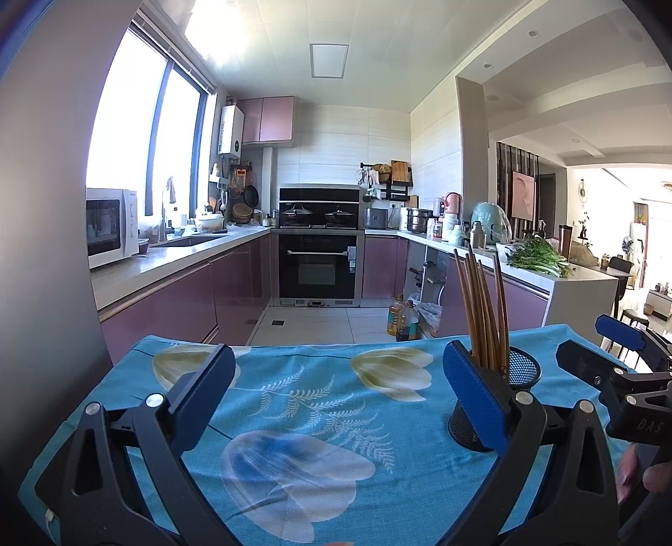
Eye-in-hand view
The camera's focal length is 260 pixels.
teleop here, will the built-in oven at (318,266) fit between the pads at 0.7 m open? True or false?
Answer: False
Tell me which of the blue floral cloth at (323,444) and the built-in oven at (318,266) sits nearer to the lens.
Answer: blue floral cloth
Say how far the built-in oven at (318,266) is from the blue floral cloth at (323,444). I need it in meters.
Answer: 2.29
